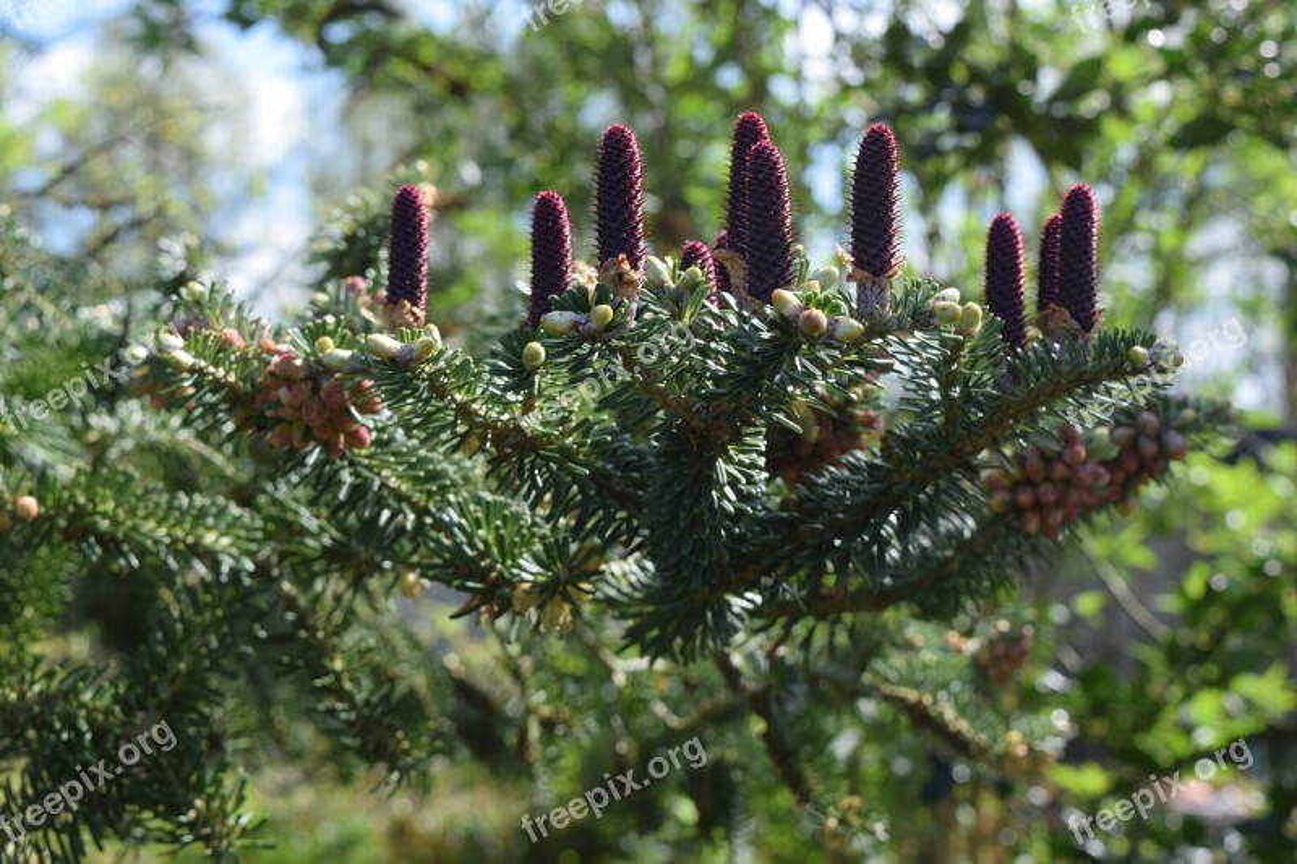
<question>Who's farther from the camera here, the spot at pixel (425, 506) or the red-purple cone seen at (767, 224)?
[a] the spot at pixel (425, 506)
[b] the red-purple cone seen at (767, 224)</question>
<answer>[a]</answer>
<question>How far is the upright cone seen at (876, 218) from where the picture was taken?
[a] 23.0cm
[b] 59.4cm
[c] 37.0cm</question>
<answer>[b]</answer>
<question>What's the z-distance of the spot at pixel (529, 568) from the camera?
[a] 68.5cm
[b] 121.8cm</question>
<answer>[a]</answer>
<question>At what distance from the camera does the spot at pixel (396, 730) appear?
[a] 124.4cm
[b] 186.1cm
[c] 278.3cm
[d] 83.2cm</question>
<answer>[d]</answer>
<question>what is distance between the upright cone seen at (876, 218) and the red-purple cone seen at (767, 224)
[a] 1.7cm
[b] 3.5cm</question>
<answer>[b]</answer>
